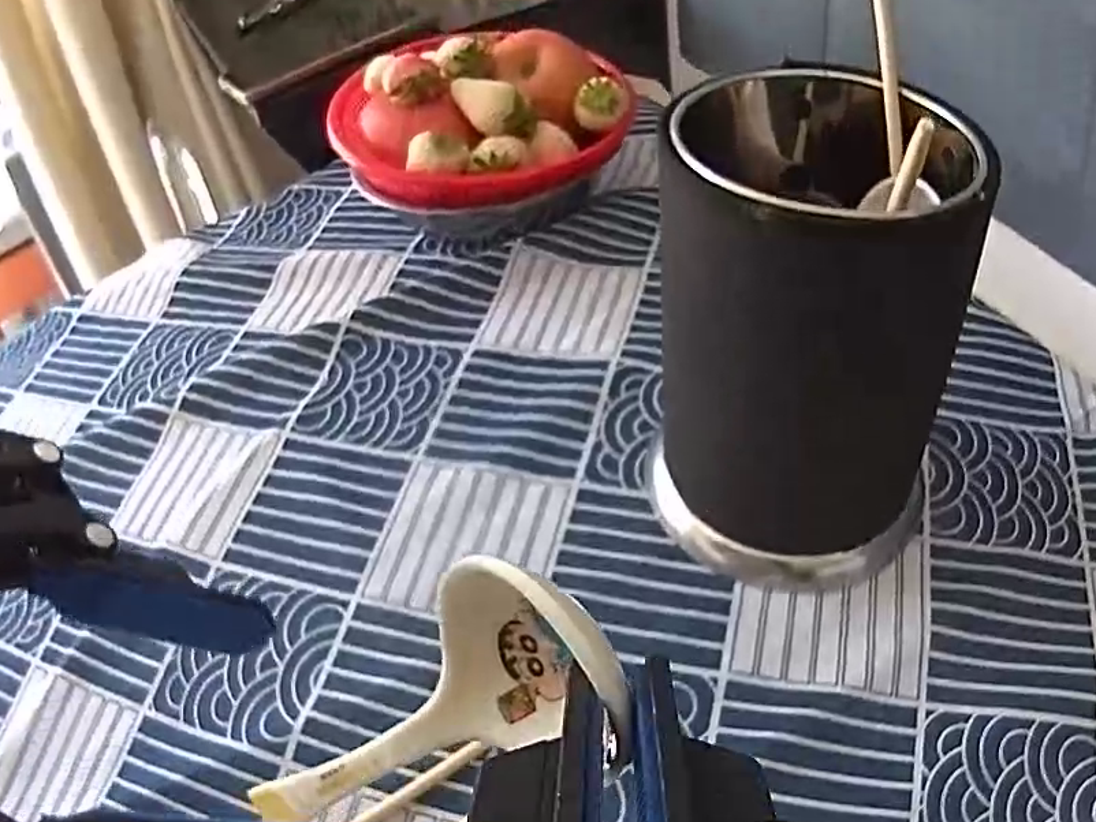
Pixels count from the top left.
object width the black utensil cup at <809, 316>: 0.094 m
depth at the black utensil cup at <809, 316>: 0.228 m
